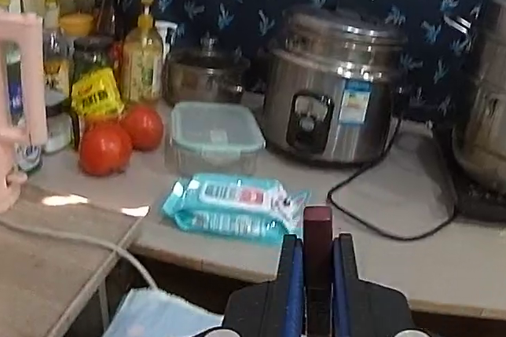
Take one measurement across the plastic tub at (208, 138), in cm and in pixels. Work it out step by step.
True size ≈ 15.2 cm
Opposite edges: (168, 137), (264, 143)
Size in pixels = √((264 − 168)² + (143 − 137)²) = 96 px
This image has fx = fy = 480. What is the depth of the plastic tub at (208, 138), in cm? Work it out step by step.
Depth = focal length × true size / size in pixels = 480 × 15.2 / 96 = 76.0 cm
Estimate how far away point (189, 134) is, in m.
0.745
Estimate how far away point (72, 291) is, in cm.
42.7
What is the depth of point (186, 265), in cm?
57.5
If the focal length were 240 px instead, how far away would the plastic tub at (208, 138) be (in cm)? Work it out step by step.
Depth = focal length × true size / size in pixels = 240 × 15.2 / 96 = 38.0 cm
